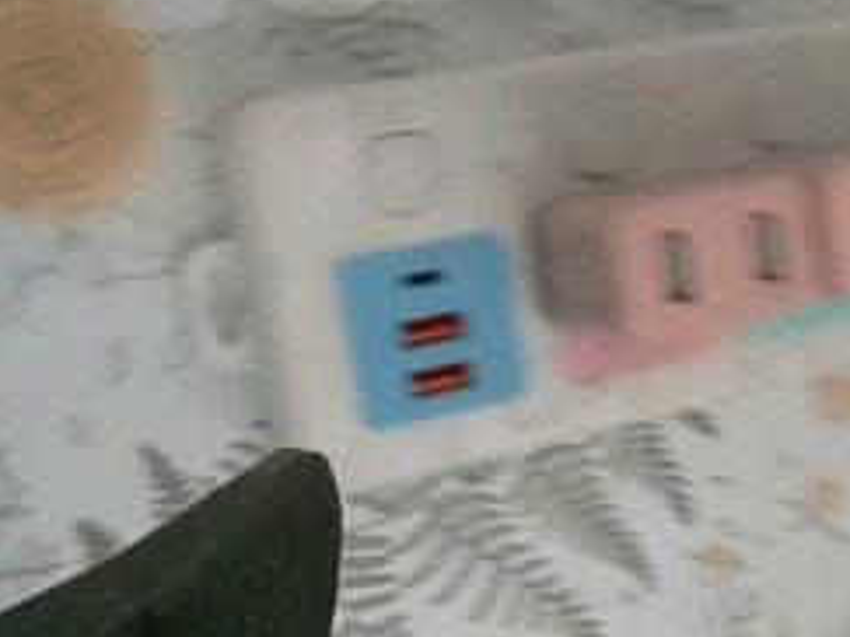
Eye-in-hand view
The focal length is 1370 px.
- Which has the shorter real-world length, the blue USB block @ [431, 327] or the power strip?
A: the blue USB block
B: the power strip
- A
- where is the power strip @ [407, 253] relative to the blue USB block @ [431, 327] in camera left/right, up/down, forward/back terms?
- 0.004 m to the left, 0.014 m up, 0.003 m back
